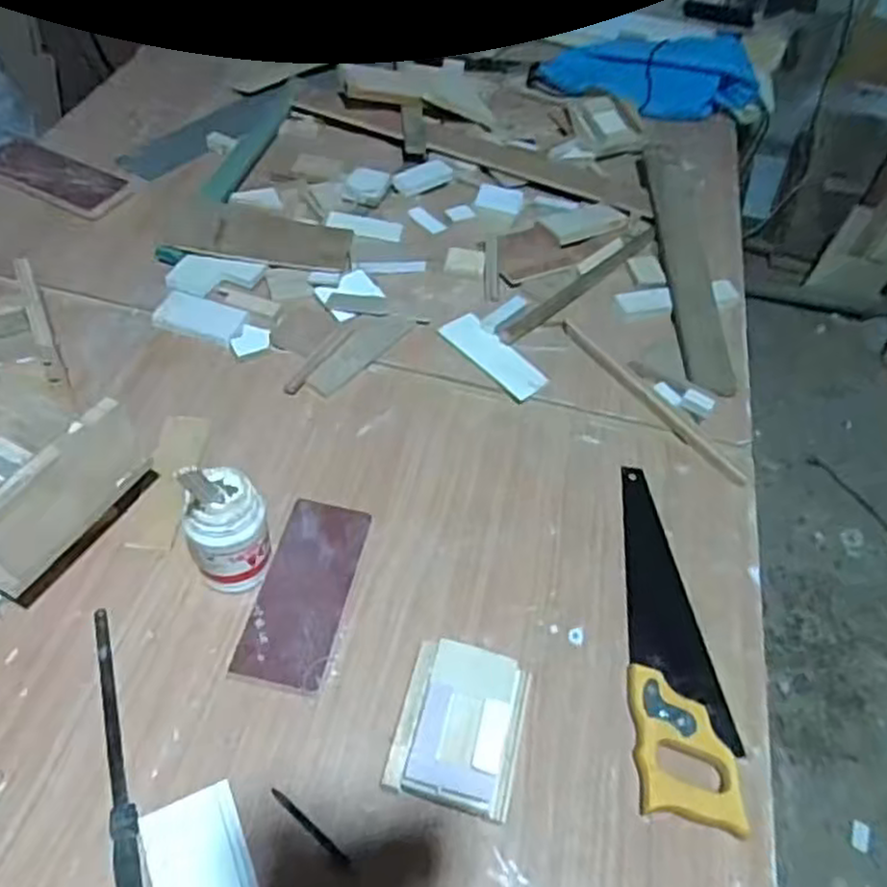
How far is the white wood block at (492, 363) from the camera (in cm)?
103.2
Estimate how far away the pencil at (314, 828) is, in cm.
65.1
